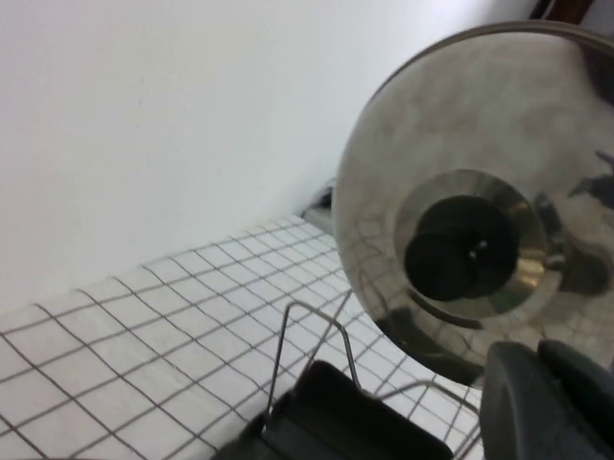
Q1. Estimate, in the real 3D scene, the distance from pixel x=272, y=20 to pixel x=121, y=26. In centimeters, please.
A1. Best guess: 20.0 cm.

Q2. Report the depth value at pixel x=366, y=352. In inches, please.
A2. 27.7 in.

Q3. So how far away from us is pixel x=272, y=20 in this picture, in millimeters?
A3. Roughly 601 mm from the viewpoint.

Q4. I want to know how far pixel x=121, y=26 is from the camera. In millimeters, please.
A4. About 445 mm.

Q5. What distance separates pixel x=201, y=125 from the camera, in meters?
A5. Its depth is about 0.604 m.

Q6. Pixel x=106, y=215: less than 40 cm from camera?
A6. No

